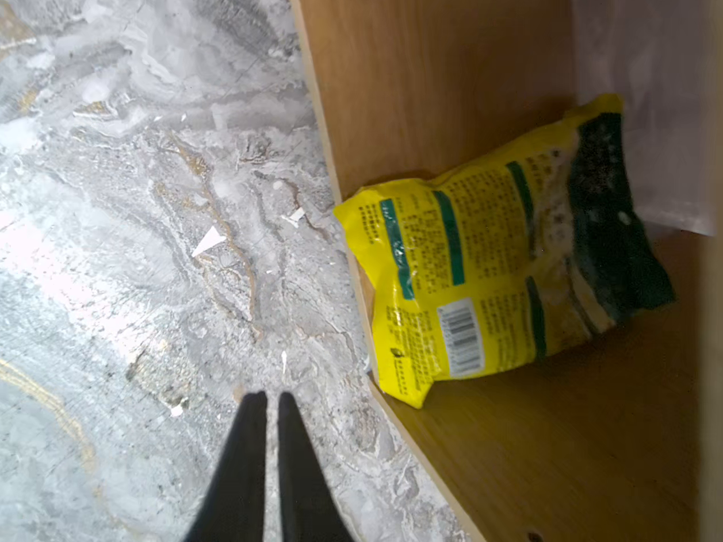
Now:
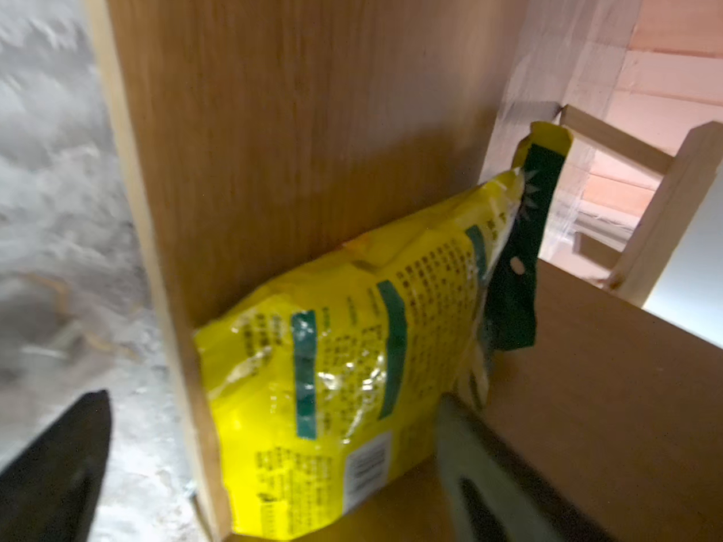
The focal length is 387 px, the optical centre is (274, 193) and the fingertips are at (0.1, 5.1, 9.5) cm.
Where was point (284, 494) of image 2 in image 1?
[407, 350]
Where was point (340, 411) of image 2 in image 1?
[423, 273]
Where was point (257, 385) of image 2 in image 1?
[375, 251]
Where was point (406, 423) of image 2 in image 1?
[482, 296]
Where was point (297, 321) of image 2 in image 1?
[383, 204]
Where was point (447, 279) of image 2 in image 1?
[487, 189]
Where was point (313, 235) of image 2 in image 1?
[417, 167]
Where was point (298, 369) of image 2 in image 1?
[392, 239]
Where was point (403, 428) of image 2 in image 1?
[481, 300]
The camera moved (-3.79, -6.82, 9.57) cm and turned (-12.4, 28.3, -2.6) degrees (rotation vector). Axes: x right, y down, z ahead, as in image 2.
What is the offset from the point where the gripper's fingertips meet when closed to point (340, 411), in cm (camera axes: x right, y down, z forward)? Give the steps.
In image 1: (423, 273)
Lens distortion: small
Without the rotation = (423, 273) rotated by (12.4, -28.3, 2.6) degrees = (222, 186)
Parallax in y = 186 - 411 = -225 px
Pixels from centre = 186 - 193 = -7 px
Depth = (focal length * move down - pixels from centre * move ahead) / parallax = (387 * (-6.82) - (-7) * 9.57) / (-225) = (-2639.34 - (-66.99)) / (-225) = -2572.35 / (-225) = 11.4 cm
Right of the camera ~ 2.0 cm
Down from the camera ~ 6.0 cm
From the fingertips = (right, down, depth) - fingertips = (2.0, 6.0, 11.4) - (0.1, 5.1, 9.5) = (1.9, 0.9, 1.9) cm
Between the fingers? maybe
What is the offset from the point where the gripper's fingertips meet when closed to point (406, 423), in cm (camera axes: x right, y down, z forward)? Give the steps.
In image 1: (482, 296)
Lens distortion: small
Without the rotation = (482, 296) rotated by (12.4, -28.3, 2.6) degrees = (268, 206)
Parallax in y = 206 - 423 = -217 px
Pixels from centre = 206 - 193 = 13 px
Depth = (focal length * move down - pixels from centre * move ahead) / parallax = (387 * (-6.82) - 13 * 9.57) / (-217) = (-2639.34 - 124.41) / (-217) = -2763.75 / (-217) = 12.7 cm
Right of the camera ~ 4.4 cm
Down from the camera ~ 7.1 cm
From the fingertips = (right, down, depth) - fingertips = (4.4, 7.1, 12.7) - (0.1, 5.1, 9.5) = (4.3, 2.0, 3.2) cm
Between the fingers? no
